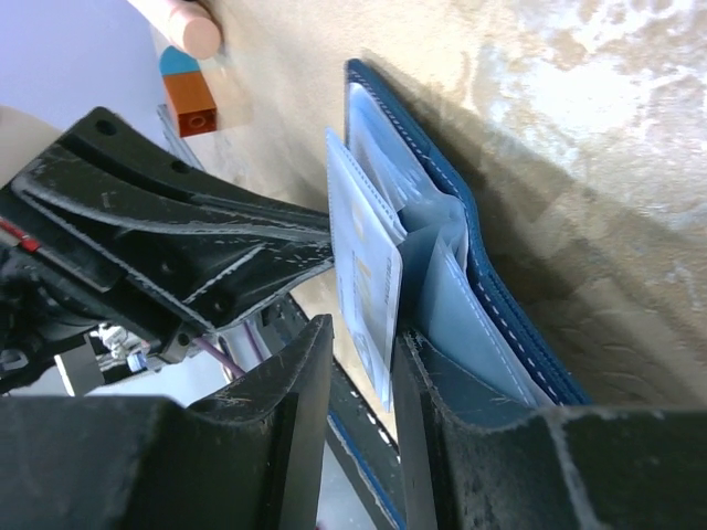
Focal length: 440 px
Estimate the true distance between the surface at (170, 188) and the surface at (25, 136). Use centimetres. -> approx. 6.2 centimetres
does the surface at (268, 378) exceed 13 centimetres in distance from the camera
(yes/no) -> no
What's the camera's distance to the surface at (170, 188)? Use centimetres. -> approx. 17.6 centimetres
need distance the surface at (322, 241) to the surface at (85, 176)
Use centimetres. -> approx. 9.2 centimetres
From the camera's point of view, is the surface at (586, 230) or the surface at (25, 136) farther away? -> the surface at (25, 136)
